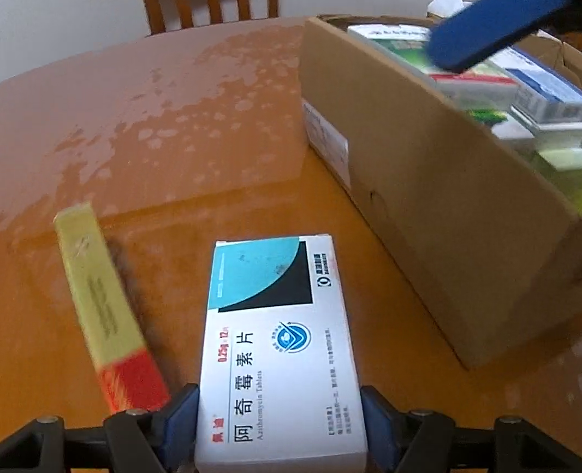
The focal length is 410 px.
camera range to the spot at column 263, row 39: 20.4 in
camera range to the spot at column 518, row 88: 8.4 in
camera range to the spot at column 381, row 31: 9.7 in
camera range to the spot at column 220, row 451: 4.8 in
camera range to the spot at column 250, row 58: 18.1 in
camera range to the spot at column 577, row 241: 4.8 in
